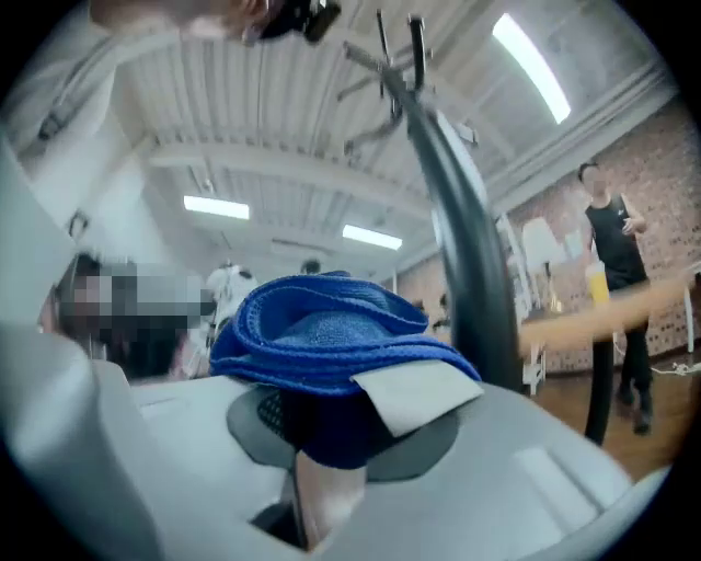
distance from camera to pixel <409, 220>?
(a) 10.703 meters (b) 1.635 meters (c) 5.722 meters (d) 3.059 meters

d

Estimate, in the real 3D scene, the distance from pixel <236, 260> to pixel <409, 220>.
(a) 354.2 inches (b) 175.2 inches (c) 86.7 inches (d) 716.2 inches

b

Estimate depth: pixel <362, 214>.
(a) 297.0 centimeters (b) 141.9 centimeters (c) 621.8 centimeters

a

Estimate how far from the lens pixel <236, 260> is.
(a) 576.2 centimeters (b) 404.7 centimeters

b

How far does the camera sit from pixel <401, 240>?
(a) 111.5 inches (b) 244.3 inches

a

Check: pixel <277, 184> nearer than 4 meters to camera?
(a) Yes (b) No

a

